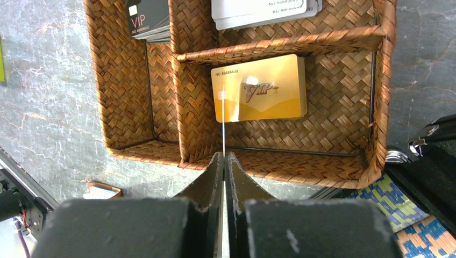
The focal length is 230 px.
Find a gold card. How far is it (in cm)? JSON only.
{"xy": [263, 95], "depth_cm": 21.5}
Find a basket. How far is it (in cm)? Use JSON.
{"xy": [323, 149], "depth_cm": 22.4}
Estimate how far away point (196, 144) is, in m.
0.221
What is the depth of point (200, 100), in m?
0.228
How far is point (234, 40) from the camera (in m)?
0.247
